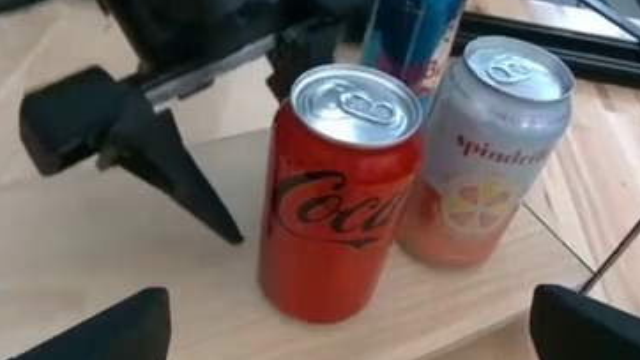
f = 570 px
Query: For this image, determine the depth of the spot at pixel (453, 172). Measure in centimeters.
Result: 29.7 centimeters
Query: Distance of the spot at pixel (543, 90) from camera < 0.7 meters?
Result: yes
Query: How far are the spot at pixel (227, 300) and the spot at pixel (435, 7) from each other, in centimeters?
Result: 19.9 centimeters
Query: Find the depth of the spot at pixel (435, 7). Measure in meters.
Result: 0.324 meters
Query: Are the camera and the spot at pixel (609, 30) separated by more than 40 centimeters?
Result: yes
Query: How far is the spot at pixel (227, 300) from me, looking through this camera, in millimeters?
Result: 307 millimeters
